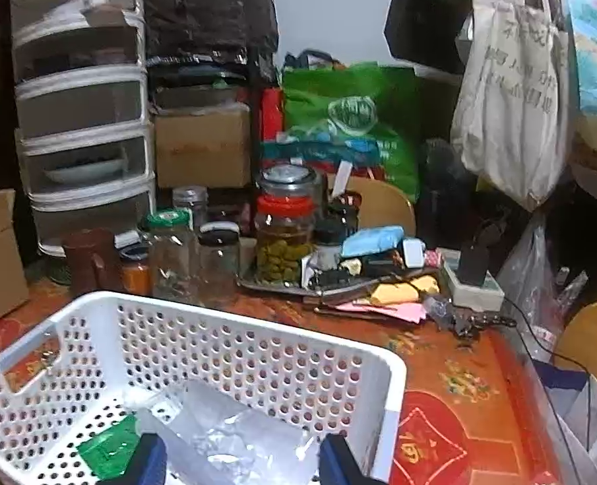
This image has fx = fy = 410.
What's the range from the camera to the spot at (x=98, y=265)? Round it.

53 cm

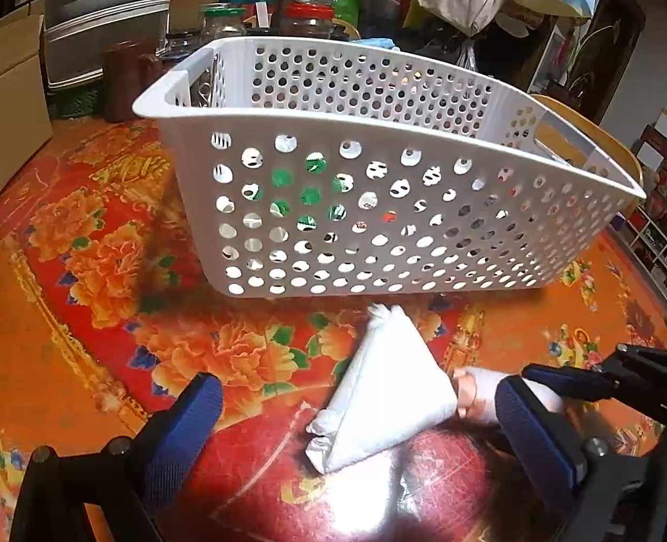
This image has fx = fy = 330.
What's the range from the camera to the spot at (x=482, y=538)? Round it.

11 cm

